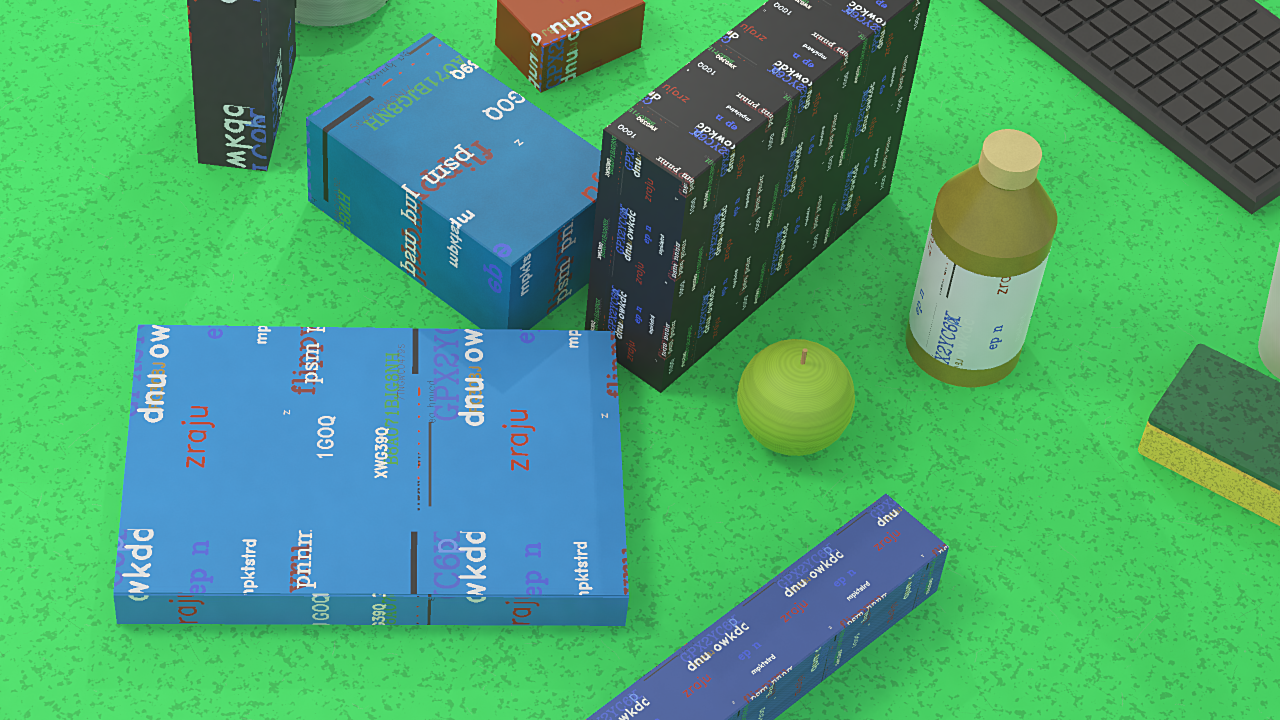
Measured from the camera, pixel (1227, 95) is 5 feet away.
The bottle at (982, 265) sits 5 feet from the camera.
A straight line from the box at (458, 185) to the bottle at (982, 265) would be 1 foot long.
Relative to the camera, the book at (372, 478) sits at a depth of 5 feet.
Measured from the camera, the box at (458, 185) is 5 feet away.
